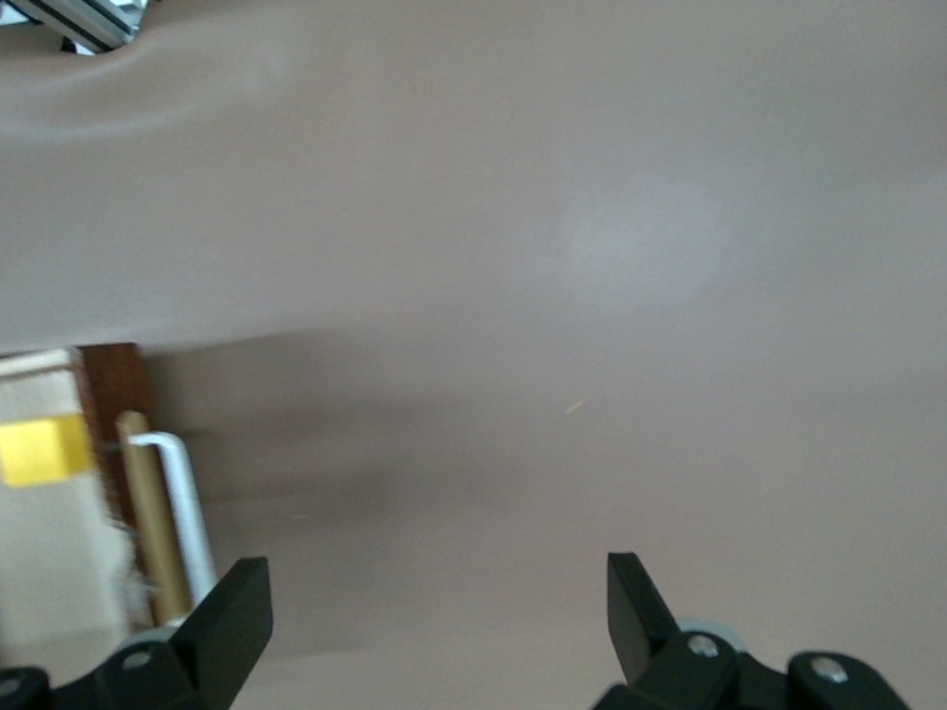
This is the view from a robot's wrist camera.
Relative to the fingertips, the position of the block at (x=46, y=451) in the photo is higher.
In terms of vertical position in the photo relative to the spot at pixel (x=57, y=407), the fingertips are further down.
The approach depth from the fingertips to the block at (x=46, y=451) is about 28.4 cm.
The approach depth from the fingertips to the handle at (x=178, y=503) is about 29.8 cm.
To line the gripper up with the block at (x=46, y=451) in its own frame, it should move 32.7 cm to the left and 4.8 cm down.
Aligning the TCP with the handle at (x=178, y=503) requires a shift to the left.
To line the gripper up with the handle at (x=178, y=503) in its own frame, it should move 23.3 cm to the left and 9.6 cm down.
